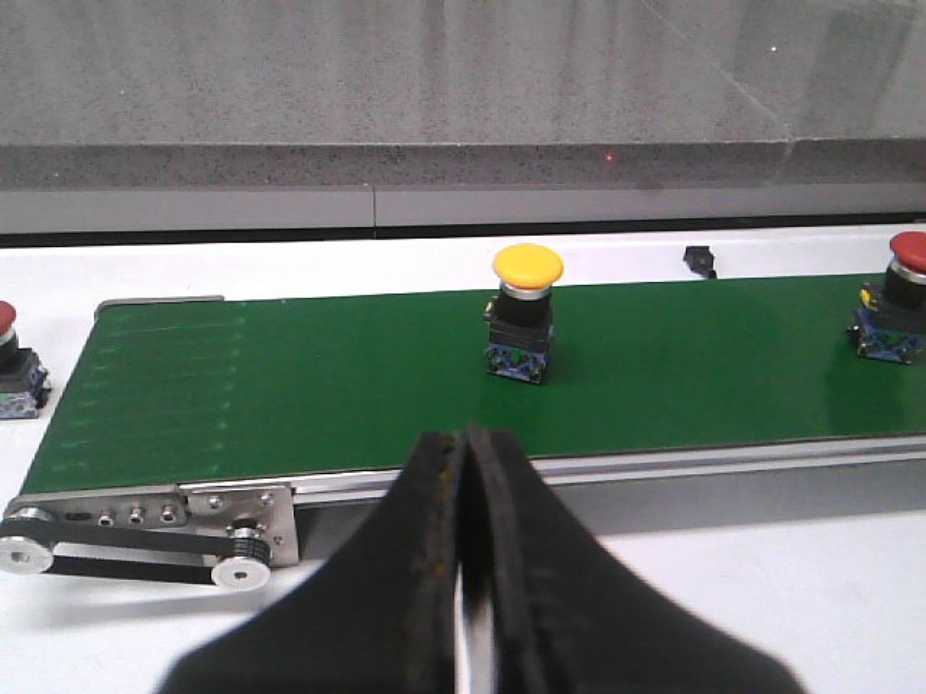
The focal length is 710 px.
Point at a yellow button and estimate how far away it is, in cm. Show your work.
Position in the image: (525, 266)
Edges: (494, 266), (563, 266)
Span in pixels = 563 − 494 = 69 px
Physical span ≈ 3.7 cm
Depth = focal length × physical span / span in pixels = 710 × 3.7 / 69 = 38.1 cm
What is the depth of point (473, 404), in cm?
39.6
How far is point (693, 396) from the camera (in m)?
0.406
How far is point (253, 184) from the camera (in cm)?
60.8
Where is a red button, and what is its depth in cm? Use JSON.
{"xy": [905, 245], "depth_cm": 41.4}
